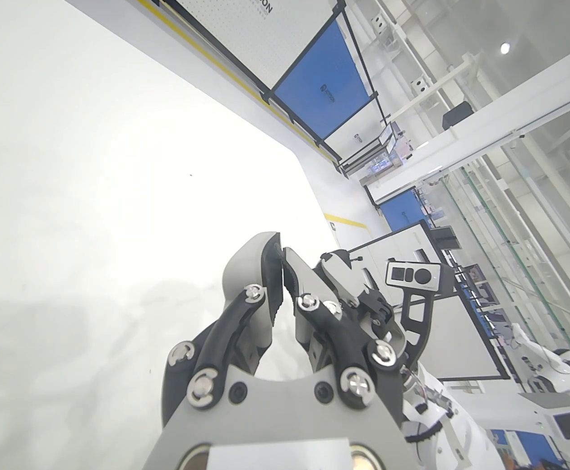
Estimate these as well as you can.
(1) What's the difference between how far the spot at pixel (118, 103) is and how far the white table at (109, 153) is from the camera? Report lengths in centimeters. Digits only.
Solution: 4
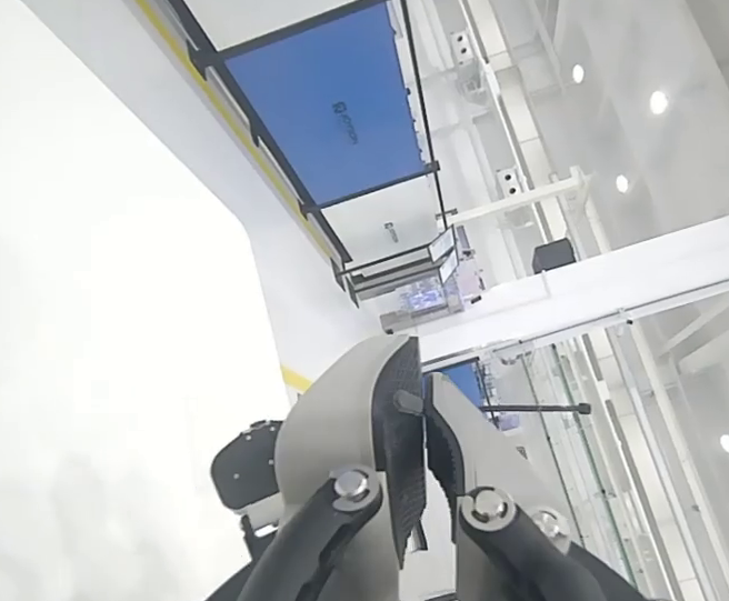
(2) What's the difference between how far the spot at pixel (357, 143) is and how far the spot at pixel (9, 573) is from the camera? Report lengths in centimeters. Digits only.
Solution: 293
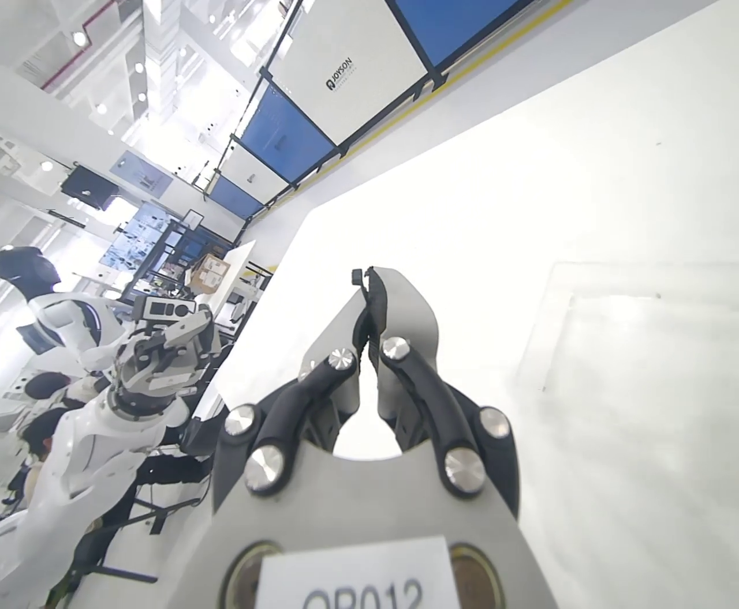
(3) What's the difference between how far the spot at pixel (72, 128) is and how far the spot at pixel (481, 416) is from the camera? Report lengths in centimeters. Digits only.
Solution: 372
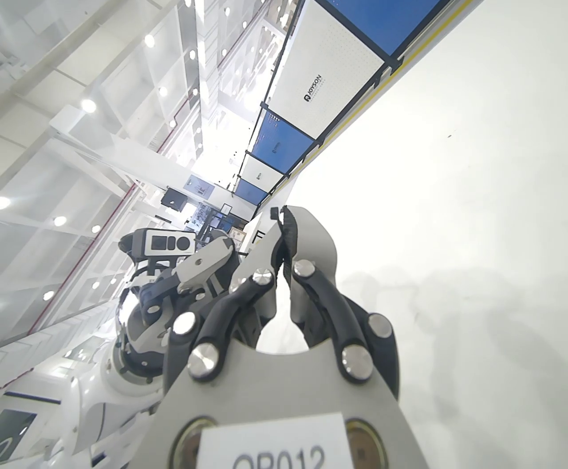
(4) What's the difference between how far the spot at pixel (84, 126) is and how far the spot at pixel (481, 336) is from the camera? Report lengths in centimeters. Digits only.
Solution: 349
